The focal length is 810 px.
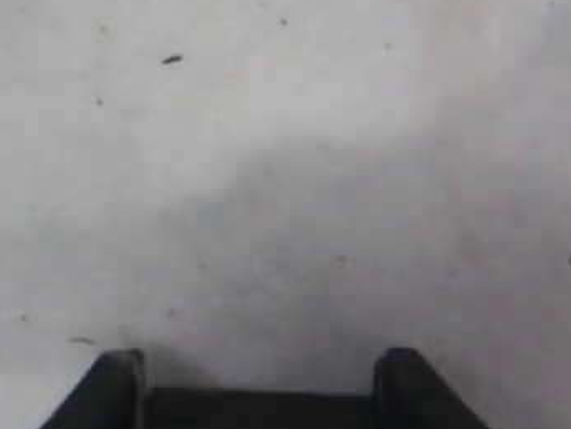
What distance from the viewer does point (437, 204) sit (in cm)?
12.0

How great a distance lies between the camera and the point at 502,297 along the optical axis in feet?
0.41

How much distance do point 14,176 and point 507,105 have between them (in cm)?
7.3

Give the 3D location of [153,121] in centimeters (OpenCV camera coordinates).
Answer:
(-1.9, -1.4, 11.7)

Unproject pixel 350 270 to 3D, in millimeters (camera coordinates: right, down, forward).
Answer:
(10, 8, 123)

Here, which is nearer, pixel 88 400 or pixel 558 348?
pixel 88 400

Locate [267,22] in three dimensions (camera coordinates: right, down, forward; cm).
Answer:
(-0.3, -2.7, 11.4)

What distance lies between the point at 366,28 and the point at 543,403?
0.209ft

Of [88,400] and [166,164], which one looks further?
[166,164]

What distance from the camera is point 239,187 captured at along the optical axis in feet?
0.39

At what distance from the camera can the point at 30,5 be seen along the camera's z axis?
0.11 m

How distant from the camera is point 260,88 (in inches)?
4.57

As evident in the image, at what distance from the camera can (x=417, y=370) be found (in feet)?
0.35

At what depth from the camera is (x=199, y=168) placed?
0.12 metres

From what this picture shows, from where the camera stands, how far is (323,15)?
0.11 meters

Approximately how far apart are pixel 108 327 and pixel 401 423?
50 mm

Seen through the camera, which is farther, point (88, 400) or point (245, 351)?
point (245, 351)

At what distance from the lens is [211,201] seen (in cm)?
12.0

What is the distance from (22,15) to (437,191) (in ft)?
0.21

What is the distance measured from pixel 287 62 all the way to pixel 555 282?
52mm
